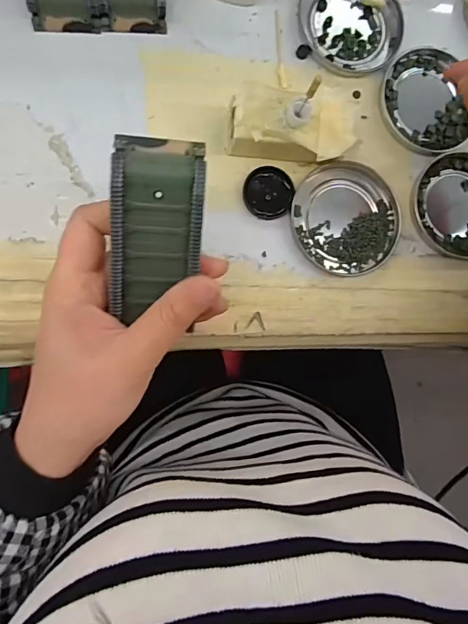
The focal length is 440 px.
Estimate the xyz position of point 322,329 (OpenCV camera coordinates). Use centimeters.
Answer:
(6.2, 1.1, 30.4)

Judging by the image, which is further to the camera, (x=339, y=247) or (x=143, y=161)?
(x=339, y=247)

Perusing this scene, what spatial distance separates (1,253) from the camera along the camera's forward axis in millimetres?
272

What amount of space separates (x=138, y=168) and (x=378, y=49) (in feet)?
0.76

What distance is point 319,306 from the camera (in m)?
0.30

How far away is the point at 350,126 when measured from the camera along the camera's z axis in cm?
27.3

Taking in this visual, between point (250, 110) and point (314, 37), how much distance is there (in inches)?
3.82

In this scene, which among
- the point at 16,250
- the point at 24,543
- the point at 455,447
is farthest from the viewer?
the point at 455,447

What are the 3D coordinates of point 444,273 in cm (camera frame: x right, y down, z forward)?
(15.4, -2.9, 31.3)

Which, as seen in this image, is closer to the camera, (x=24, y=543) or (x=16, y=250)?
(x=24, y=543)

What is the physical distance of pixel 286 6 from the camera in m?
0.30

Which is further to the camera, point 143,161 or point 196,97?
point 196,97

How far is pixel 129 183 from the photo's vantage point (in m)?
0.20

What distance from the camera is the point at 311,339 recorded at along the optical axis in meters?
0.31

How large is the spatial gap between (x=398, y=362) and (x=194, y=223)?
3.561 feet

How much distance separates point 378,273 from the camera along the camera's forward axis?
1.011ft

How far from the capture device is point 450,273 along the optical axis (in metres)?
0.31

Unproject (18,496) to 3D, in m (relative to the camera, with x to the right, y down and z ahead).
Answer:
(-0.109, 0.092, 0.232)

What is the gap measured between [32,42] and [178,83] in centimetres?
9.7

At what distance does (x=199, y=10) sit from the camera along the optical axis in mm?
291

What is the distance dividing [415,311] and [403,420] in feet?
3.11

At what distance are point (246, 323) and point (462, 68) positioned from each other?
0.20 meters

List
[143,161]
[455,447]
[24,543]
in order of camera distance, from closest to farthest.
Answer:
[143,161], [24,543], [455,447]
